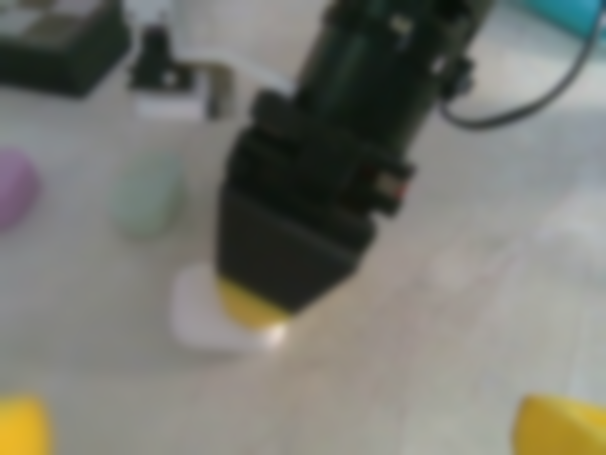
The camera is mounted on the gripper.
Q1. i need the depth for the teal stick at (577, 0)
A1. 406 mm

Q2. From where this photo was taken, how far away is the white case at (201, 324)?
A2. 229 mm

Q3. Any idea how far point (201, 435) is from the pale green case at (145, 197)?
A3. 141 mm

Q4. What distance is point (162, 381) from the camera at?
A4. 228 mm

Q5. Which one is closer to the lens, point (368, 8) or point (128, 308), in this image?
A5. Point (368, 8)

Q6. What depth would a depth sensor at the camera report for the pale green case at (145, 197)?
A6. 276 mm

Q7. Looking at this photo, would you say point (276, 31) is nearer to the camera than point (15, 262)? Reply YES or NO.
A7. NO

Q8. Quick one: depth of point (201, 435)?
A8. 212 mm

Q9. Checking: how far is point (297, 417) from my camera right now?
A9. 216 mm

